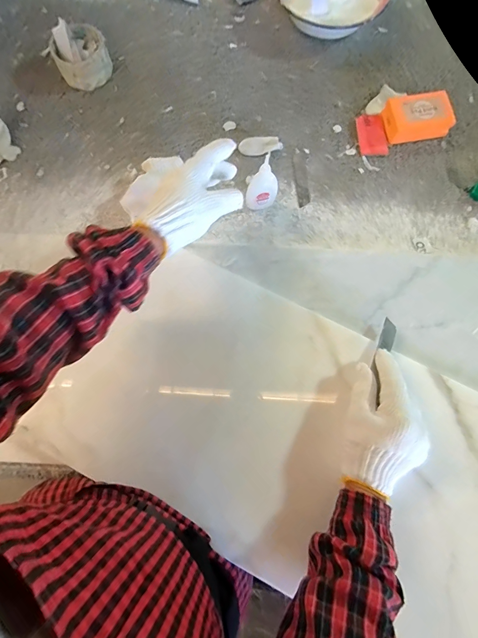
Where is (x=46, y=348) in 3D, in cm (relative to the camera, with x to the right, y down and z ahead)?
(-16.3, 2.5, 27.3)

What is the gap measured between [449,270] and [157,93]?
52.8 centimetres

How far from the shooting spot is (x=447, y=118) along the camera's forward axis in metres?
0.488

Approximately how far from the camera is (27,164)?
0.503 m

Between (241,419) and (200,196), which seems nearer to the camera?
(200,196)

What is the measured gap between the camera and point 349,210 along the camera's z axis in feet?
1.576

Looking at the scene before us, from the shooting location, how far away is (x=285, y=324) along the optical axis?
1.368ft

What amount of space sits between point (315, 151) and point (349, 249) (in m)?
0.175

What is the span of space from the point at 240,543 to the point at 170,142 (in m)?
0.561

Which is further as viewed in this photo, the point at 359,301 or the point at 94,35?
the point at 94,35

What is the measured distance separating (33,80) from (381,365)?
70.2cm

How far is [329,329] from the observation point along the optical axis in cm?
41.7

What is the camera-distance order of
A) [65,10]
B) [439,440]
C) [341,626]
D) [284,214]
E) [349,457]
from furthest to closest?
[65,10] > [284,214] > [439,440] > [349,457] > [341,626]

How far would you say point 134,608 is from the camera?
0.205m

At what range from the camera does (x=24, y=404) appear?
0.288 metres

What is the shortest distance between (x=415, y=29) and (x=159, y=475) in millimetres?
820

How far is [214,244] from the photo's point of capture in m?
0.461

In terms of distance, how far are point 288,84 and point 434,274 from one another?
15.30 inches

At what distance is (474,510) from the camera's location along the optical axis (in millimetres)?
372

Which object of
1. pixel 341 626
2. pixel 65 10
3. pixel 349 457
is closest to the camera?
pixel 341 626

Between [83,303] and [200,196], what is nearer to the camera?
[83,303]

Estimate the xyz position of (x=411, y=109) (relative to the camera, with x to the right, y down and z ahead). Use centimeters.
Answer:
(26.0, -31.6, 48.6)

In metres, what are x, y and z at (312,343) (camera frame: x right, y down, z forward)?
(0.093, 0.031, 0.409)
